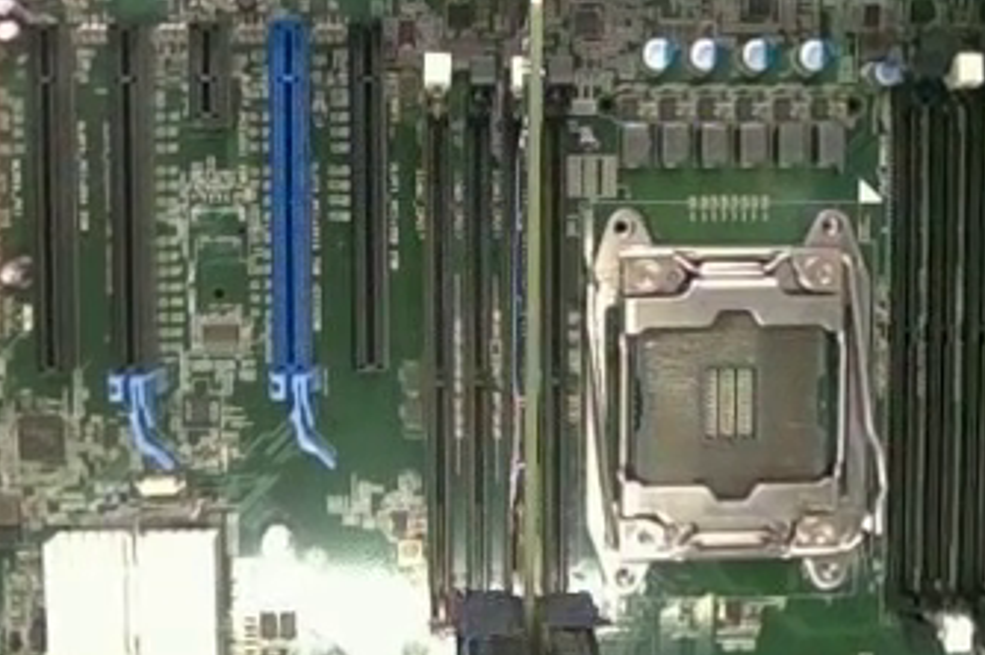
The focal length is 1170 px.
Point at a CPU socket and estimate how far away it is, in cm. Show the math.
Pixel: (726, 376)
Opposite edges: (722, 247), (735, 560)
Size in pixels = √((735 - 722)² + (560 - 247)²) = 313 px
True size ≈ 8.4 cm
Depth = focal length · true size / size in pixels = 1170 · 8.4 / 313 = 31.4 cm
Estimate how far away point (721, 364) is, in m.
0.31
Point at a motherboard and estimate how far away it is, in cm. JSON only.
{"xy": [367, 243], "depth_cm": 30.5}
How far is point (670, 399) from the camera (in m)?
0.31
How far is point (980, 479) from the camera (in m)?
0.31
